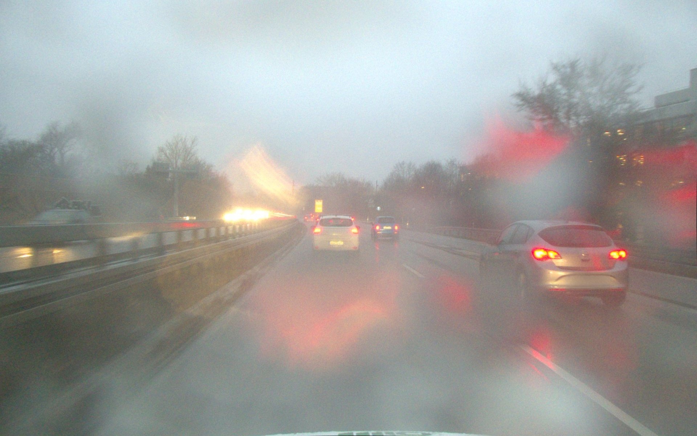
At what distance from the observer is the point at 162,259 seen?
9.28 metres

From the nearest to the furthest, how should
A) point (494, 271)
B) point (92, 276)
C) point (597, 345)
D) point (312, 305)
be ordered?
point (92, 276)
point (597, 345)
point (494, 271)
point (312, 305)

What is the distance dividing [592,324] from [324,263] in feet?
39.8

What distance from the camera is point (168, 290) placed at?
10.7 metres

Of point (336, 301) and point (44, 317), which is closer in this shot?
point (44, 317)

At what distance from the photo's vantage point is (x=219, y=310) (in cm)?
948

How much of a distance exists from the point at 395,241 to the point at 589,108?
13.5 meters

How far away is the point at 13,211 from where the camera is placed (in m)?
44.0

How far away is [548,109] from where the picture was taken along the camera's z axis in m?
27.5

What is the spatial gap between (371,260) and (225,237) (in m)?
5.37

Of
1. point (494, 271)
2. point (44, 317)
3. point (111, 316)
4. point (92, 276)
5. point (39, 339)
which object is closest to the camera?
point (44, 317)

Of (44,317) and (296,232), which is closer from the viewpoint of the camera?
(44,317)

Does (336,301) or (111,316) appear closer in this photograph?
(111,316)

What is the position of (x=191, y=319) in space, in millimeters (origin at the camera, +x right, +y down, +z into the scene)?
(-2306, 1412, 8296)

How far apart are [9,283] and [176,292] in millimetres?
4101

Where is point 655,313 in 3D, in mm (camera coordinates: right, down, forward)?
(4565, 1421, 8887)

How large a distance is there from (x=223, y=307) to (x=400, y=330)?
3144 mm

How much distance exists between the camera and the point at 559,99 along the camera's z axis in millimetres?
29087

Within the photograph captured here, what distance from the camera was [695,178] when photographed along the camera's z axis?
48777 millimetres

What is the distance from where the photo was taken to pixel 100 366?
5.78 meters

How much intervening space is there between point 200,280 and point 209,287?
69cm

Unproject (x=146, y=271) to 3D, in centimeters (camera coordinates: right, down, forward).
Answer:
(-308, 81, 868)

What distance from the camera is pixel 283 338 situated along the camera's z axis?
7.69 metres
